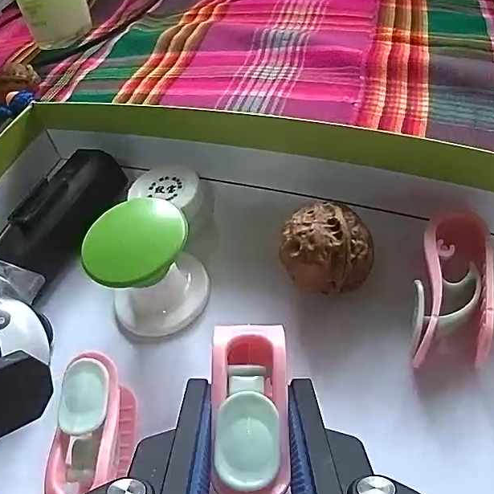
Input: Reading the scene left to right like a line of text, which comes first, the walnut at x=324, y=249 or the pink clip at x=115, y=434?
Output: the pink clip
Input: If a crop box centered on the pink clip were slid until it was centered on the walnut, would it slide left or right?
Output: right
